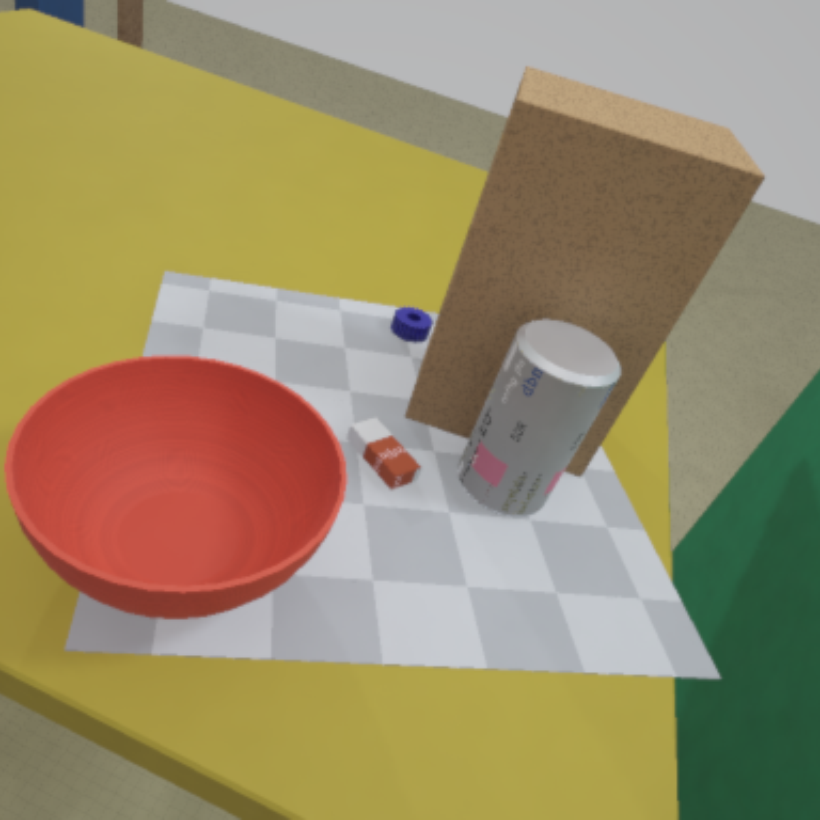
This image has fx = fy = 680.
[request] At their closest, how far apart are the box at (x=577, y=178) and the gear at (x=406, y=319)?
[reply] 1.0 cm
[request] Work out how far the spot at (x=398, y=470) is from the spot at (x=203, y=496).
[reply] 12.7 cm
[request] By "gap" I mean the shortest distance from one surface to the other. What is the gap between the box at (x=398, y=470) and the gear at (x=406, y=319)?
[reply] 13.4 cm
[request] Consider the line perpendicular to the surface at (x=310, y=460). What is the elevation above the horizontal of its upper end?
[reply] 20°
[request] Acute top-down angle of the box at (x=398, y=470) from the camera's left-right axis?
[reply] 51°
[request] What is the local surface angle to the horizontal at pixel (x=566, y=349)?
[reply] 0°
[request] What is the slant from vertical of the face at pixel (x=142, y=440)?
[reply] 40°
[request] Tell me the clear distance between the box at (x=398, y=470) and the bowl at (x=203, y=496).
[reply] 7.1 cm
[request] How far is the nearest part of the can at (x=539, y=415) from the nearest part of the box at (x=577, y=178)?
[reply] 0.5 cm
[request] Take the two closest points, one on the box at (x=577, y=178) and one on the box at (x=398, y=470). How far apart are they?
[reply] 3.4 cm
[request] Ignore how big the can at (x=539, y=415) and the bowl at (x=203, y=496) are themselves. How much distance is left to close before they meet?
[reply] 11.1 cm
